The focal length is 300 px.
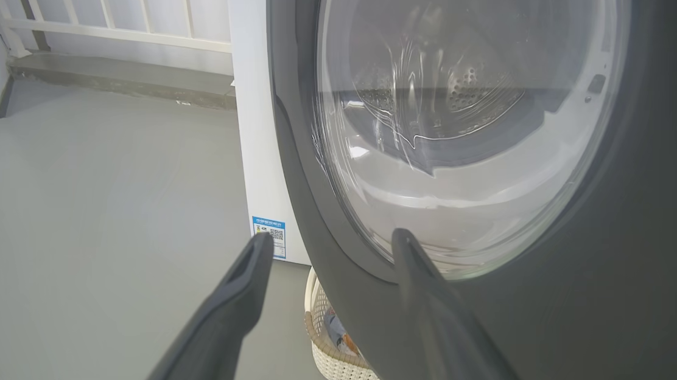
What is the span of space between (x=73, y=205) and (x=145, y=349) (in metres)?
0.46

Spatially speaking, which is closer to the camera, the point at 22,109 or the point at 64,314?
the point at 64,314

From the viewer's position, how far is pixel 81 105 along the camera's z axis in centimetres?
113.6

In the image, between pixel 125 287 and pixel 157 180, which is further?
pixel 157 180

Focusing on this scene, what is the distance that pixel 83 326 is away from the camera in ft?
1.64

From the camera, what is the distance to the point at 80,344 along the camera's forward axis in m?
0.48

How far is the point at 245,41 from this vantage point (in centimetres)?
38.5

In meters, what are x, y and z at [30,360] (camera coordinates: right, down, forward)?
(-0.481, 0.267, 0.446)

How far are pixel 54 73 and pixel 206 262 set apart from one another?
1.16 m

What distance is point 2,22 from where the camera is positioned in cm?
99.5

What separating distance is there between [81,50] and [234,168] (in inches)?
37.75

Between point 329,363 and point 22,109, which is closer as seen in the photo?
point 329,363

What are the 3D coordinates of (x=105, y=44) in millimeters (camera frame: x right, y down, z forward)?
(-960, -598, 1193)

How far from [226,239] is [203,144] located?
466 mm

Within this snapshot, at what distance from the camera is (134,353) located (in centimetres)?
47.8

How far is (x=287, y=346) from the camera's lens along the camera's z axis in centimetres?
51.5

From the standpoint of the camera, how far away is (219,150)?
995 mm
